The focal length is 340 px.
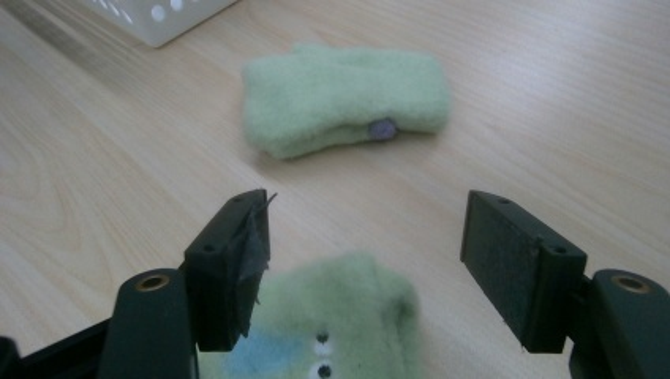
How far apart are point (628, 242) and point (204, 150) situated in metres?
0.213

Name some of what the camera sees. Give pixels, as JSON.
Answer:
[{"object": "white perforated basket", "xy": [158, 16]}]

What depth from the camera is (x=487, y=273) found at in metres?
0.087

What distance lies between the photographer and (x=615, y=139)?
18.5 cm

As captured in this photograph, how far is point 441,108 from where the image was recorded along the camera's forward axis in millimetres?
180

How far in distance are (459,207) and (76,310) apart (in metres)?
0.178

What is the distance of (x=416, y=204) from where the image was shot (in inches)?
6.61

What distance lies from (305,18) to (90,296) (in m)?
0.221

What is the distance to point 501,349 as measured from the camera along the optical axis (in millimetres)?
132

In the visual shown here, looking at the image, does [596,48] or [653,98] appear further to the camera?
[596,48]

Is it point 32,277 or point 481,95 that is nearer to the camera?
point 32,277

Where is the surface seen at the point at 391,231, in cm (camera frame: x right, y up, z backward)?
(2.6, -2.0, -16.1)

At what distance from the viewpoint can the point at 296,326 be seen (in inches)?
4.71

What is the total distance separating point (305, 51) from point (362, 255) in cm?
13.5

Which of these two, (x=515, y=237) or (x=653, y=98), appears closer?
(x=515, y=237)

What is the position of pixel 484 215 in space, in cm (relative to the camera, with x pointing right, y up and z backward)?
(3.9, -0.7, -8.9)

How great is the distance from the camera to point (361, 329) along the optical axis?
0.379ft

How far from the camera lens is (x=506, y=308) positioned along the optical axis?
0.079m
